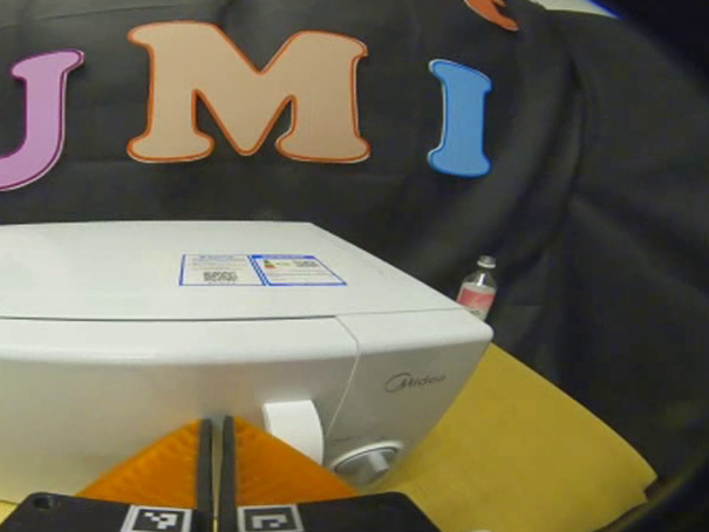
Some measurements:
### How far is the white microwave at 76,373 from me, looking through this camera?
0.091 m

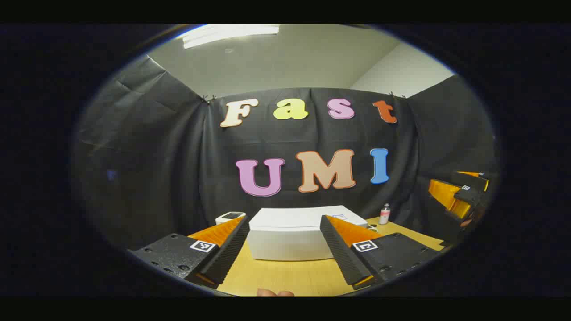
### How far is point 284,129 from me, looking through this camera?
0.762 m

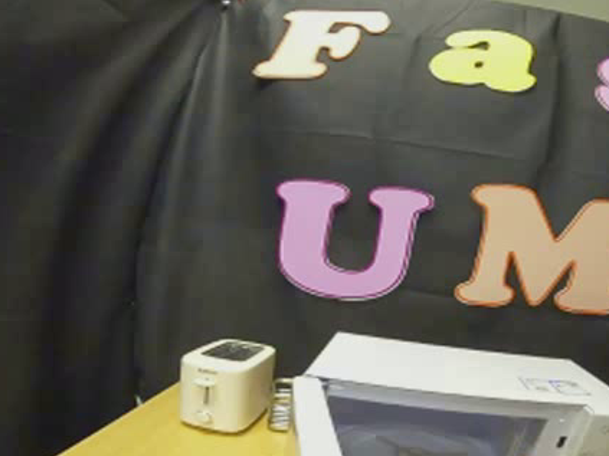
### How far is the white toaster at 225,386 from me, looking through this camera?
0.707 m

